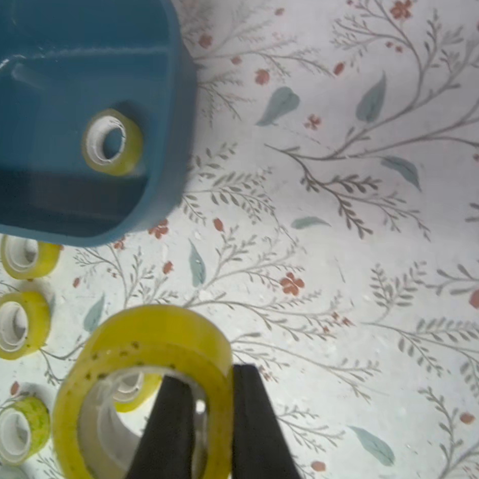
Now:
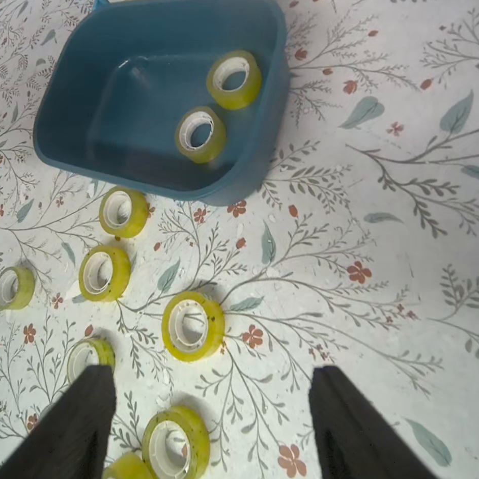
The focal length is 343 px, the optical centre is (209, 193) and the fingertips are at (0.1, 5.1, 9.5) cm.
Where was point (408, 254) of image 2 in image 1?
[337, 258]
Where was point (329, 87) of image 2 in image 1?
[240, 79]
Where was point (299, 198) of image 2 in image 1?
[222, 209]
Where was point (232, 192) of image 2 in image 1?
[150, 213]
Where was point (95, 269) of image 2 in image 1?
[8, 320]
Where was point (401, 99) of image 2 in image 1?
[315, 87]
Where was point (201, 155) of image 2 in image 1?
[117, 167]
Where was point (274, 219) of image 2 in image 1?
[199, 236]
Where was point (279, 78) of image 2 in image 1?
[181, 76]
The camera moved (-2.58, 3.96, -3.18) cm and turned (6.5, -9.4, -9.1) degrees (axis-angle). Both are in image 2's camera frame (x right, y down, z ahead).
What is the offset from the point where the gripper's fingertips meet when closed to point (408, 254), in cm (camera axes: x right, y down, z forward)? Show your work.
In image 1: (337, 258)
Lens distortion: small
Corrected for the turn = (337, 258) rotated by (-6.5, 9.4, 9.1) degrees = (394, 333)
Disparity in y = 333 - 254 = 79 px
Pixels from centre = 333 - 193 = 140 px
Depth = (focal length * move down - pixels from centre * move ahead) / disparity = (343 * 3.96 - 140 * (-3.18)) / 79 = (1358.28 - (-445.2)) / 79 = 1803.48 / 79 = 22.8 cm
Right of the camera ≈ 13.2 cm
Down from the camera ≈ 3.8 cm
From the fingertips = (right, down, depth) - fingertips = (13.2, 3.8, 22.8) - (0.1, 5.1, 9.5) = (13.1, -1.3, 13.3) cm
Between the fingers? no
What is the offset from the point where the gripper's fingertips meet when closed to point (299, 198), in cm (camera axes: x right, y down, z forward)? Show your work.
In image 1: (222, 209)
Lens distortion: small
Corrected for the turn = (222, 209) rotated by (-6.5, 9.4, 9.1) degrees = (274, 255)
Disparity in y = 255 - 198 = 57 px
Pixels from centre = 255 - 193 = 62 px
Depth = (focal length * move down - pixels from centre * move ahead) / disparity = (343 * 3.96 - 62 * (-3.18)) / 57 = (1358.28 - (-197.16)) / 57 = 1555.44 / 57 = 27.3 cm
Right of the camera = (x - centre x) * depth / focal length = (299 - 209) * 27.3 / 343 = 7.2 cm
Down from the camera = (y - centre y) * depth / focal length = (198 - 193) * 27.3 / 343 = 0.4 cm
From the fingertips = (right, down, depth) - fingertips = (7.2, 0.4, 27.3) - (0.1, 5.1, 9.5) = (7.1, -4.7, 17.8) cm
Between the fingers? no
